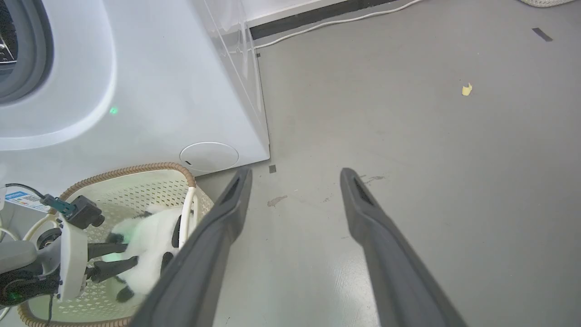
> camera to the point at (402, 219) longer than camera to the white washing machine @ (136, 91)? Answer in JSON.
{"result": true}
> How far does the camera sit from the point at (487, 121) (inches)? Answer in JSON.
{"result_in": 19}
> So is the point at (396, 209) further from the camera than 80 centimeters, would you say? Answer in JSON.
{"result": false}
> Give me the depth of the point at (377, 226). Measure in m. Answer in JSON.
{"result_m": 0.08}
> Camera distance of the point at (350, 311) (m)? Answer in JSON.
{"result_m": 0.36}
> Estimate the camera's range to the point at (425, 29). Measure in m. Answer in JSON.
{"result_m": 0.65}
